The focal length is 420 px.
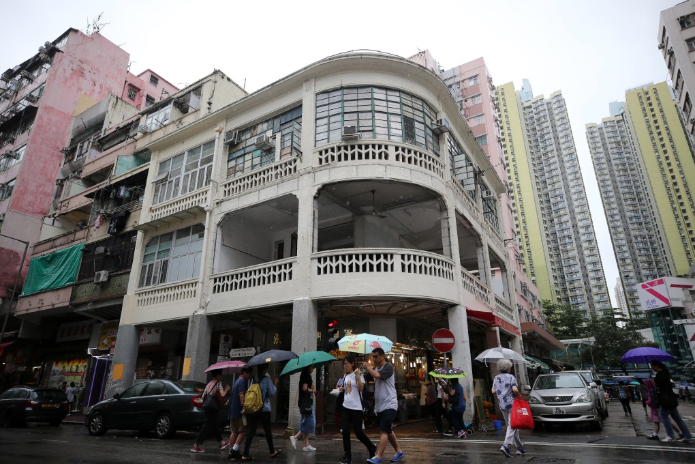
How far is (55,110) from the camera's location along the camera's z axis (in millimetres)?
30297

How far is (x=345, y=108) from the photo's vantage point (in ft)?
49.0

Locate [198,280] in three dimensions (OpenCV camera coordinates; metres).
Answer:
(-5.52, 1.78, 15.60)

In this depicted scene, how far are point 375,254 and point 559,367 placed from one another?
3011cm

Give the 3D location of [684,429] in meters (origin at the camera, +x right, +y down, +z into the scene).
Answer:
(6.27, 3.67, 7.83)

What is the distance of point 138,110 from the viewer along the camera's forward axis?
30.0 metres

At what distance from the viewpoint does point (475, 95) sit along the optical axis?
4650 cm

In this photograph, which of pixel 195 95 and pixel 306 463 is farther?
pixel 195 95

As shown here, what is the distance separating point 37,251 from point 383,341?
2410 centimetres

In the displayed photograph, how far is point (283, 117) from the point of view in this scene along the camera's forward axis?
54.2 feet

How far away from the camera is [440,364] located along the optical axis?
19.2 m

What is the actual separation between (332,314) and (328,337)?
339cm

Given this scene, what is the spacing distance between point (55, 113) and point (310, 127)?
83.2 ft

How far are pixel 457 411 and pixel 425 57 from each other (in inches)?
1390

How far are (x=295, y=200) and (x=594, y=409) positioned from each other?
11.0 metres

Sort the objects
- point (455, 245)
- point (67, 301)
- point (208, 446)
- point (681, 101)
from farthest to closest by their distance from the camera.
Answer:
1. point (681, 101)
2. point (67, 301)
3. point (455, 245)
4. point (208, 446)

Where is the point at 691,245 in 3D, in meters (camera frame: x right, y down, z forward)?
(63.33, 2.45, 77.50)

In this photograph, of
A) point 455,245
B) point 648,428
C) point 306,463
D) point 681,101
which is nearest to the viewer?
point 306,463

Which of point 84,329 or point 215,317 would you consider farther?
point 84,329

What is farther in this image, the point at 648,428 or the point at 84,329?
the point at 84,329

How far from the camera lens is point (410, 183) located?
45.6 feet

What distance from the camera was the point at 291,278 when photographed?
13.7m

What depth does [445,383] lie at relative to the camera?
12.1 meters
